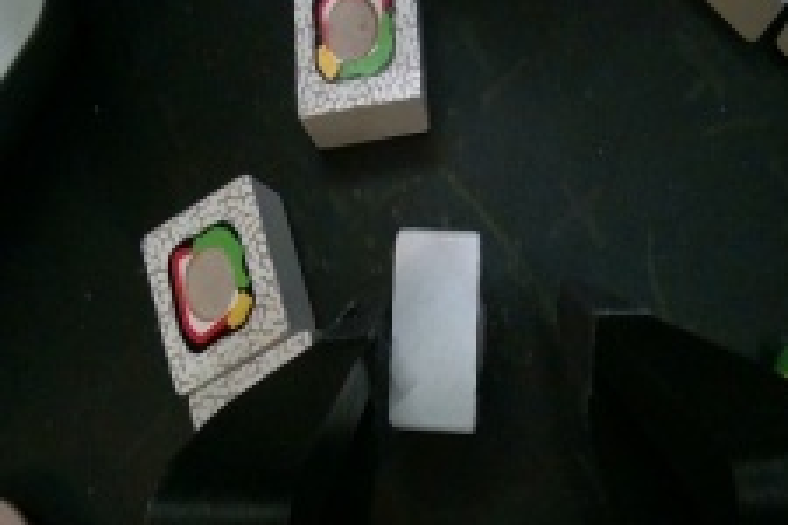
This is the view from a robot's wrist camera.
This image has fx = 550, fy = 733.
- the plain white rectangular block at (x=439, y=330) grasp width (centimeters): 2.1
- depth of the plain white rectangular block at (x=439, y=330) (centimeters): 13.3
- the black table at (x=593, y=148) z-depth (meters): 0.172
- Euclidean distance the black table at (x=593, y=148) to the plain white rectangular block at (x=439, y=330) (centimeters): 7.3
